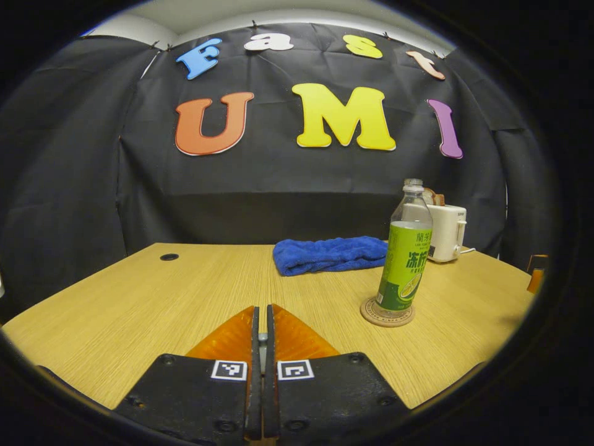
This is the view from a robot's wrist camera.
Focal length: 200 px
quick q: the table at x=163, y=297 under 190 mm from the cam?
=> no
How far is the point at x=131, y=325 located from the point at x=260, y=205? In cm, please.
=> ~45.9 cm
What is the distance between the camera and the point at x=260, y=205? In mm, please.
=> ~545 mm
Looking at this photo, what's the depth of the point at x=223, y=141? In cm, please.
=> ~52.4 cm
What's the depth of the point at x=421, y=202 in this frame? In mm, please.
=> ~198 mm
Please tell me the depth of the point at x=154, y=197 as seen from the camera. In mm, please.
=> ~528 mm
